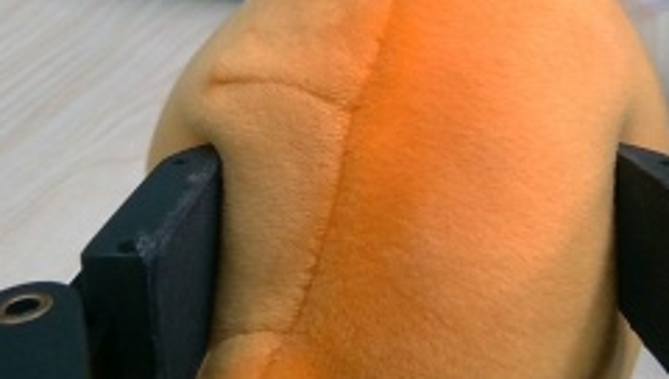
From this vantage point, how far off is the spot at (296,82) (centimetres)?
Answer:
The camera is 7.8 centimetres from the spot at (296,82).
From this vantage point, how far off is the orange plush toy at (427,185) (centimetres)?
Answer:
The camera is 7.1 centimetres from the orange plush toy at (427,185).
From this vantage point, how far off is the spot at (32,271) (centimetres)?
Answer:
The camera is 19.6 centimetres from the spot at (32,271).
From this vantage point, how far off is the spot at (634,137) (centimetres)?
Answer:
The camera is 9.0 centimetres from the spot at (634,137).
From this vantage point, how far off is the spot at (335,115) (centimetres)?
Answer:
The camera is 7.6 centimetres from the spot at (335,115).
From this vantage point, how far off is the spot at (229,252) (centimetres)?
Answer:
The camera is 8.4 centimetres from the spot at (229,252).
